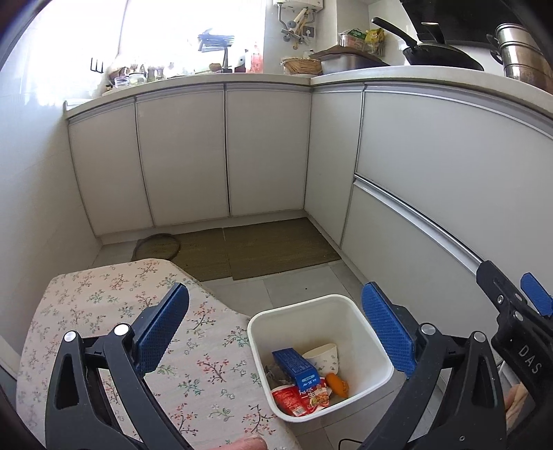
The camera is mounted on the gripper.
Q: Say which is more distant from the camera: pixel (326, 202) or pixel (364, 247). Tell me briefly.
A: Pixel (326, 202) is further.
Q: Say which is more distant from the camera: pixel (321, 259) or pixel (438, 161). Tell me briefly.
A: Pixel (321, 259) is further.
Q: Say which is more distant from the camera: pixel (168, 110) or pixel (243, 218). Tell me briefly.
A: Pixel (243, 218) is further.
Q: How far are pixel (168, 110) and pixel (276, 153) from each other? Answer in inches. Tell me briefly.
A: ~21.6 inches
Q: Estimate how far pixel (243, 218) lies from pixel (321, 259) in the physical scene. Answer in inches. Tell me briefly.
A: About 18.4 inches apart.
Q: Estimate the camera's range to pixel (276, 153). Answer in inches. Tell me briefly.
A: It's about 38.9 inches away.
